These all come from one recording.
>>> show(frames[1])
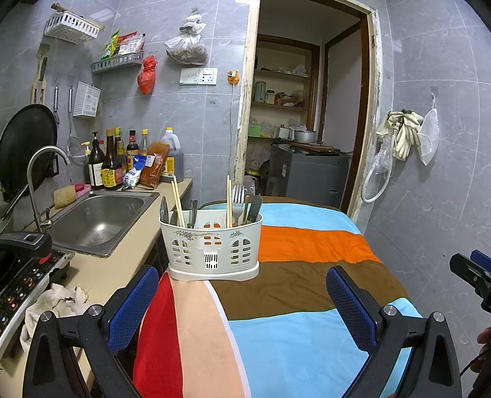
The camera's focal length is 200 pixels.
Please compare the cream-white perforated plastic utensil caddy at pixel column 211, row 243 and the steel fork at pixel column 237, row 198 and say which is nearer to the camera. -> the cream-white perforated plastic utensil caddy
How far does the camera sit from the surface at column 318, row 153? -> about 140.8 centimetres
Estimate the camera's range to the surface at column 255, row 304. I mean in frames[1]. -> about 32.0 centimetres
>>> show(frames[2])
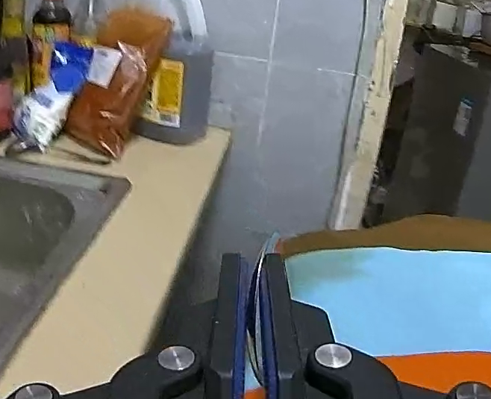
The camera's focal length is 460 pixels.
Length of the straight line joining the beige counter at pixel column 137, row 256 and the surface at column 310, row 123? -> about 40.9 centimetres
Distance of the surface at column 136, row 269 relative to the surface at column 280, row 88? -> about 41.1 centimetres
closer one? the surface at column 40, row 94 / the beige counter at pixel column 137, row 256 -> the beige counter at pixel column 137, row 256
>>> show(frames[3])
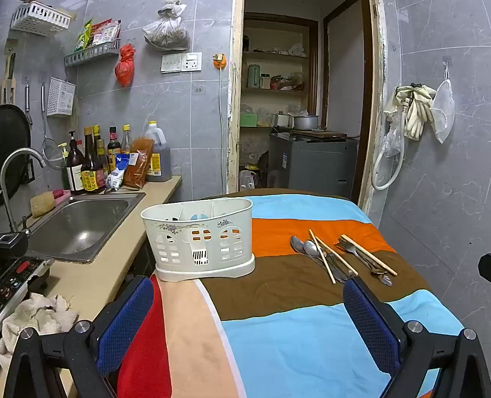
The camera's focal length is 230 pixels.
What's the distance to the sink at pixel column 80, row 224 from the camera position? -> about 71.8 centimetres
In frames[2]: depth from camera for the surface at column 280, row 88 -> about 69.9 centimetres
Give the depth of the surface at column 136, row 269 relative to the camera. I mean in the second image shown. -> about 39.6 centimetres
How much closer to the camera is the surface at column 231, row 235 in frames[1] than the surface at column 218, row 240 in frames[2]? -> 49.2 centimetres
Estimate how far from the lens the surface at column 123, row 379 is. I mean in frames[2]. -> about 7.4 centimetres
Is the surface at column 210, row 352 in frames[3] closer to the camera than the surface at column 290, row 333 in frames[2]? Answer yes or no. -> no
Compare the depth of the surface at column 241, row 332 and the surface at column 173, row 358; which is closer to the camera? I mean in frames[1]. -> the surface at column 173, row 358
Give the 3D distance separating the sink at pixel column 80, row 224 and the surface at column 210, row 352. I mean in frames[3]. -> about 76.9 centimetres
